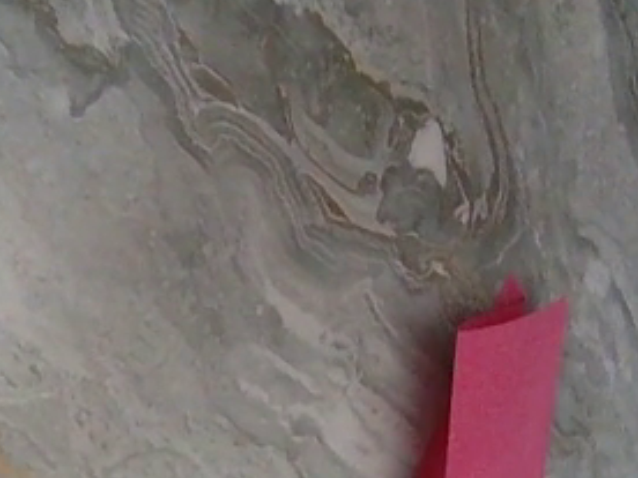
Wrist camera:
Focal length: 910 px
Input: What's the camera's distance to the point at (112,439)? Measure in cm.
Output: Maybe 19.7 centimetres.
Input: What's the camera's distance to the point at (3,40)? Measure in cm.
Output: About 17.6 centimetres from the camera.
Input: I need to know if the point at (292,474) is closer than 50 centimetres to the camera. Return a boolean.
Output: true
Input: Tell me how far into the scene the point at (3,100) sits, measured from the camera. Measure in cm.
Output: I'd estimate 17.6 centimetres.
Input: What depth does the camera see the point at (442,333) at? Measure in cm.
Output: Roughly 30.3 centimetres from the viewpoint.
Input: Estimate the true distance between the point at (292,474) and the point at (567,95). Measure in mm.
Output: Just about 196 millimetres.
